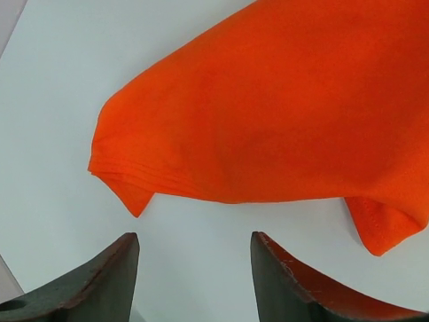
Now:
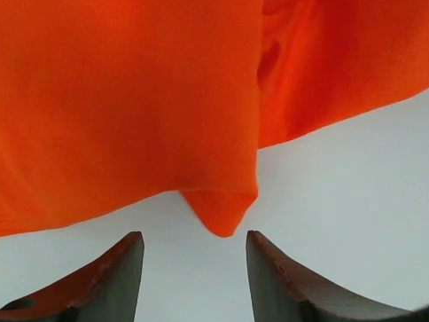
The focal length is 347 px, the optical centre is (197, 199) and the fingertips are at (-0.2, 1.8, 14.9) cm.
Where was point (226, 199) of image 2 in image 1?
[397, 221]
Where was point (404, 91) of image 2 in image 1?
out of view
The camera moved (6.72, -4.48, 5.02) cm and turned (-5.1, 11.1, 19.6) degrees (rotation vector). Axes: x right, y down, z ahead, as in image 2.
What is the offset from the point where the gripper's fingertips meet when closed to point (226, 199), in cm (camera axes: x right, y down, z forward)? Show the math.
In image 1: (397, 221)
Lens distortion: small
Without the rotation = (397, 221) rotated by (5.1, -11.1, -19.6) degrees = (309, 138)
Parallax in x = 309 - 226 = 83 px
Pixels from centre = 309 - 197 = 112 px
Depth = (focal length * move right - pixels from centre * move ahead) / parallax = (347 * 6.72 - 112 * 5.02) / 83 = (2331.84 - 562.24) / 83 = 1769.6 / 83 = 21.3 cm
Right of the camera = (x - centre x) * depth / focal length = (226 - 197) * 21.3 / 347 = 1.8 cm
Down from the camera = (y - centre y) * depth / focal length = (199 - 199) * 21.3 / 347 = 0.0 cm
Offset = (right, down, depth) - fingertips = (1.8, 0.0, 21.3) - (-0.2, 1.8, 14.9) = (2.0, -1.8, 6.4) cm
Between the fingers? no
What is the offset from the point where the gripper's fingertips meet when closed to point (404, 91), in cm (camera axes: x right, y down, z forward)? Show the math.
In image 1: out of view, so can't triangulate
Depth by eye ≈ 16.8 cm
Right of the camera ≈ 10.2 cm
Down from the camera ≈ -5.3 cm
Offset = (right, down, depth) - fingertips = (10.2, -5.3, 16.8) - (-0.2, 1.8, 14.9) = (10.4, -7.1, 1.9) cm
Between the fingers? no
